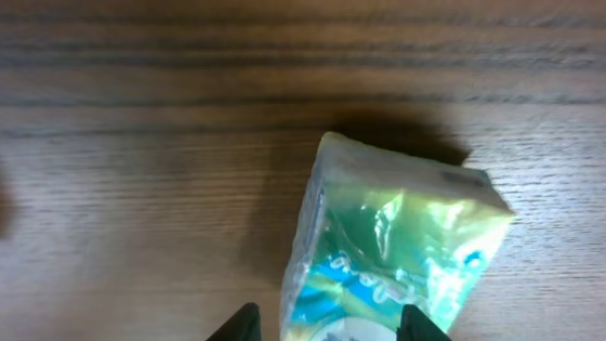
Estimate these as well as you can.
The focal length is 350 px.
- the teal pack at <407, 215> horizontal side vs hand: Right.
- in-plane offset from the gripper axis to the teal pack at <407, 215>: Right 2cm and up 3cm.
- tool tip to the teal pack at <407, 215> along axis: 1cm.
